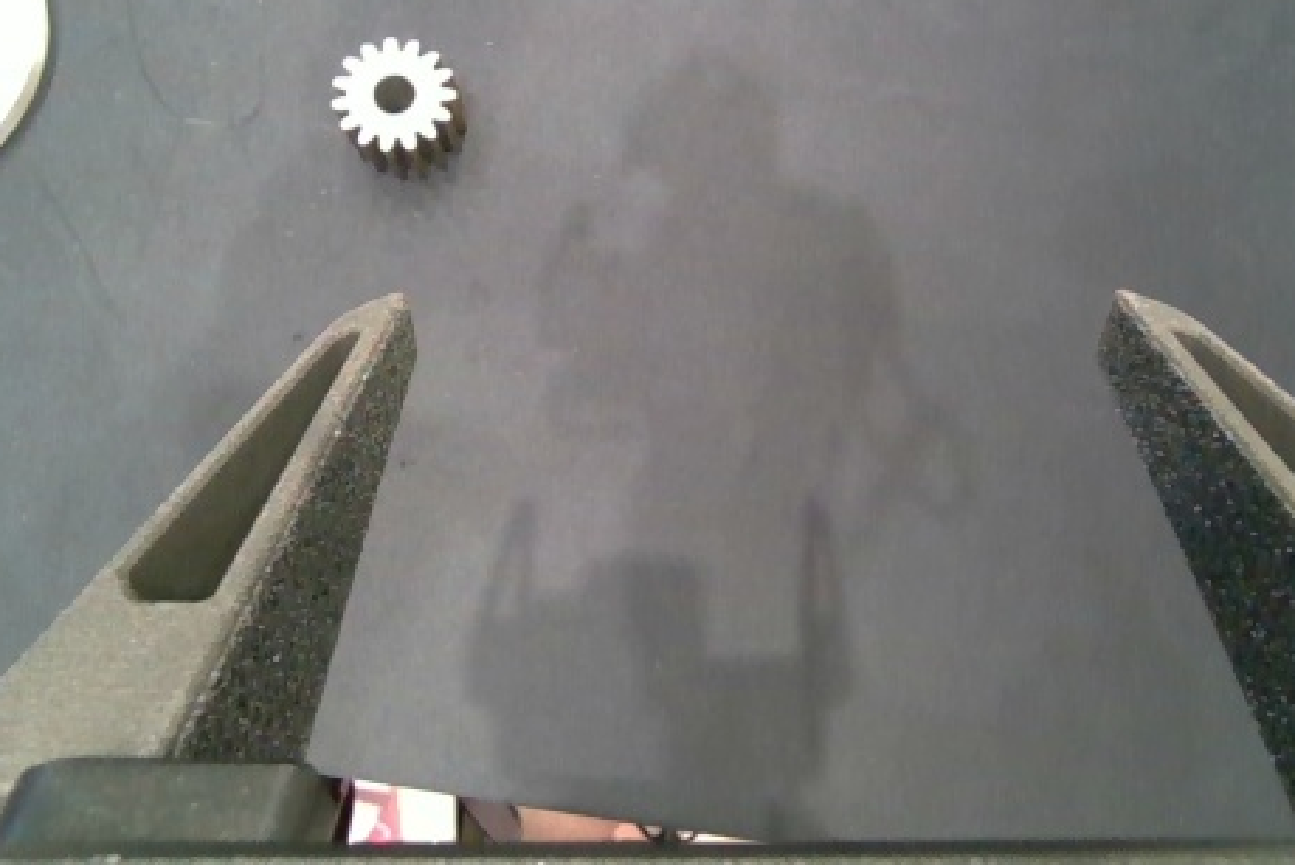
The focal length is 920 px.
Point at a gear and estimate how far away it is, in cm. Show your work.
Position in the image: (395, 105)
Endpoints: (369, 43), (430, 164)
Size in pixels = √((430 - 369)² + (164 - 43)²) = 136 px
Actual size ≈ 4.5 cm
Distance from the camera = focal length · actual size / size in pixels = 920 · 4.5 / 136 = 30.4 cm
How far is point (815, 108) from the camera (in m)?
0.36
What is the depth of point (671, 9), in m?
0.36
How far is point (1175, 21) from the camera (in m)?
0.37
